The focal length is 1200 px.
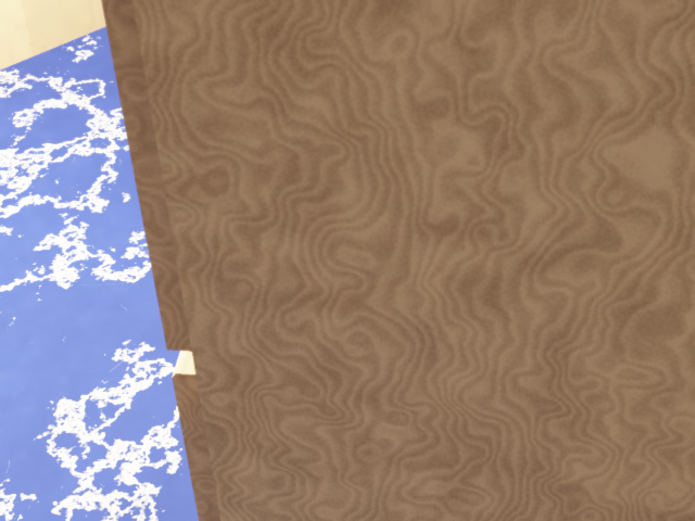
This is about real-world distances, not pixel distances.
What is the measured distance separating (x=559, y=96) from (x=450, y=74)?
2.6cm

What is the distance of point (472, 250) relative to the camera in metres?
0.313

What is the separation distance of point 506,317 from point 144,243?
62.9 cm

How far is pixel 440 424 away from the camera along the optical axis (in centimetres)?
35.7

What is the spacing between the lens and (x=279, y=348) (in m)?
0.345

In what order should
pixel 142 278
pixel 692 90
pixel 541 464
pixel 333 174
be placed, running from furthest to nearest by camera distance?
1. pixel 142 278
2. pixel 541 464
3. pixel 333 174
4. pixel 692 90

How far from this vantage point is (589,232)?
304mm

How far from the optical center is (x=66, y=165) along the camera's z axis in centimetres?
100.7

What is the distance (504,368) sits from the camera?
33.9 cm

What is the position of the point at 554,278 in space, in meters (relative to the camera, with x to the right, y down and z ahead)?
(0.054, 0.005, 0.315)

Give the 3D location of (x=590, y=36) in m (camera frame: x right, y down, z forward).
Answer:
(0.054, -0.050, 0.269)

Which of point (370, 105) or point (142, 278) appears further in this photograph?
point (142, 278)

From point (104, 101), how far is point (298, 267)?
31.39 inches

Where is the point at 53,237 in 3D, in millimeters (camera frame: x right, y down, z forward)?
(-228, -18, 933)

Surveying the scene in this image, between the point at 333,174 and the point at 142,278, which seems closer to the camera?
the point at 333,174

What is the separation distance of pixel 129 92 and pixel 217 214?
0.038 metres

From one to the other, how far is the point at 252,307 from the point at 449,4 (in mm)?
109

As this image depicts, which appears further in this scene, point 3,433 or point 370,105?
point 3,433

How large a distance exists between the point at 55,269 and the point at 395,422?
59.3 centimetres

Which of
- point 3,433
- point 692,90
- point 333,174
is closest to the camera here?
point 692,90

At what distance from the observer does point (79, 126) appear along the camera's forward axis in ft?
3.449

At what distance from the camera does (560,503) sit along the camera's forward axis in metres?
0.374

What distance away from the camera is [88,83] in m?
1.106
